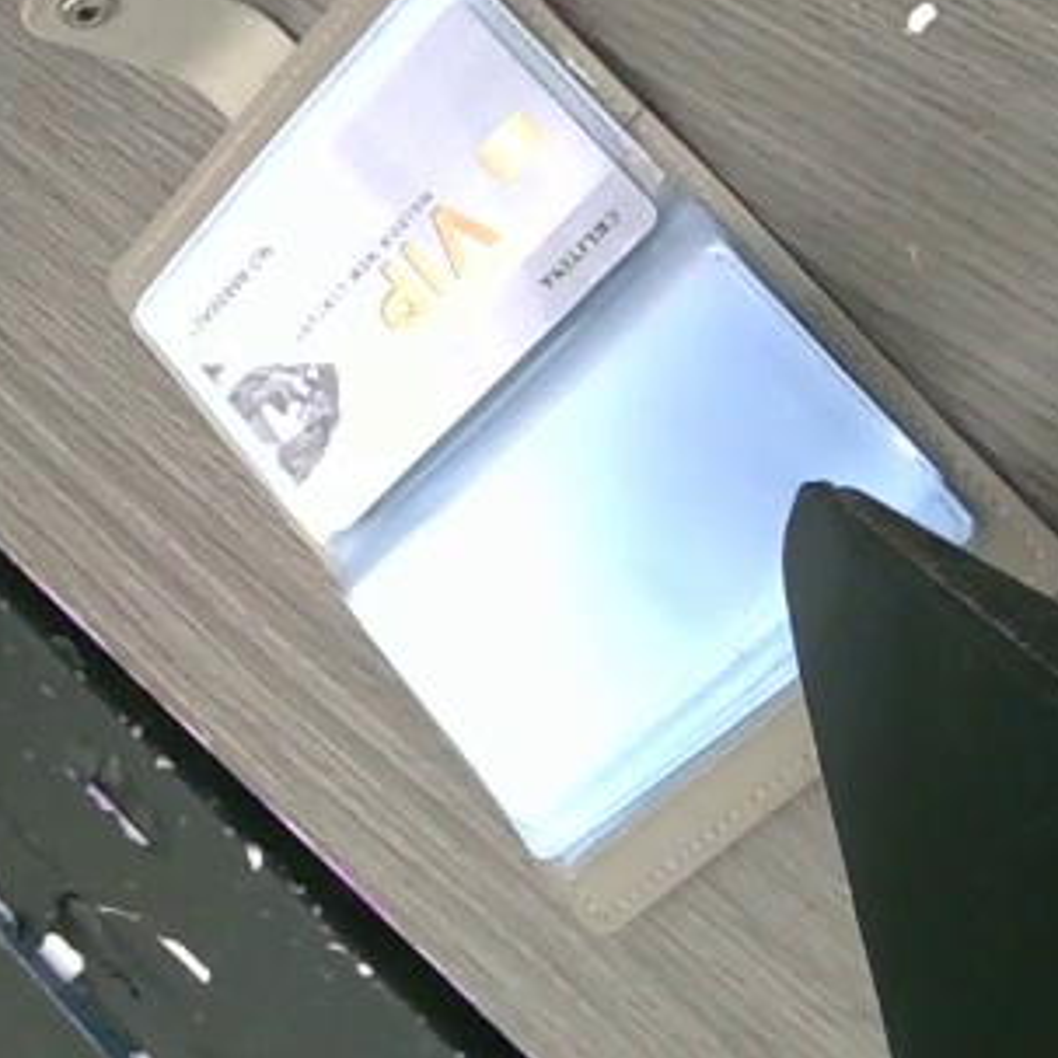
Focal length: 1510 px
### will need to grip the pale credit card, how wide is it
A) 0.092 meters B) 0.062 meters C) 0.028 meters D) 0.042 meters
B) 0.062 meters

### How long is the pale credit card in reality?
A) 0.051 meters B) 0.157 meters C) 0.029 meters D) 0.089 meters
D) 0.089 meters

